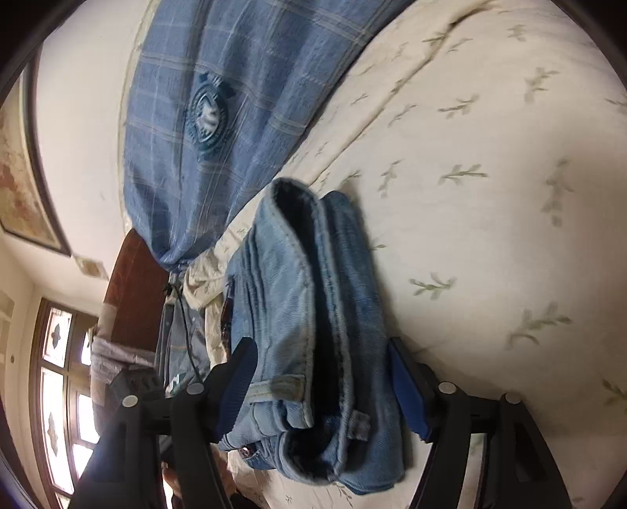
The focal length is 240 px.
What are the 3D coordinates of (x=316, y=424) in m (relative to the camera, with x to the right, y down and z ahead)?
(-0.001, 0.076, 0.107)

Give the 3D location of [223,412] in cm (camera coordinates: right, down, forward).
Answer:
(-3.3, 4.8, 7.1)

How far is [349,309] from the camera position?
0.392 ft

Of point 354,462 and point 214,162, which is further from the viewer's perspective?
point 214,162

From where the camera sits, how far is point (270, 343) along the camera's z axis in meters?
0.141

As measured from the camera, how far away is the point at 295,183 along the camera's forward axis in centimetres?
15.9

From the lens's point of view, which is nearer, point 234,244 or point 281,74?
point 281,74

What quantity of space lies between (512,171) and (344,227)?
102 mm

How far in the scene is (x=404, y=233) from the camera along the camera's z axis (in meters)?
0.124

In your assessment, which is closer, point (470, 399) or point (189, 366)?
point (470, 399)

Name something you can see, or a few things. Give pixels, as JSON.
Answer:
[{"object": "window", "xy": [59, 391]}]

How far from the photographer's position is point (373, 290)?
0.126 m

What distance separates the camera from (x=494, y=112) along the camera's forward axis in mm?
72

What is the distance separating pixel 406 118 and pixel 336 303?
0.441ft

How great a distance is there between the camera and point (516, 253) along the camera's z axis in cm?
6.8

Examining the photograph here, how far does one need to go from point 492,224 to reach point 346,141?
0.560ft

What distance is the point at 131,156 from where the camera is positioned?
1.323 feet

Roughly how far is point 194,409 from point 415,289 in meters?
0.108
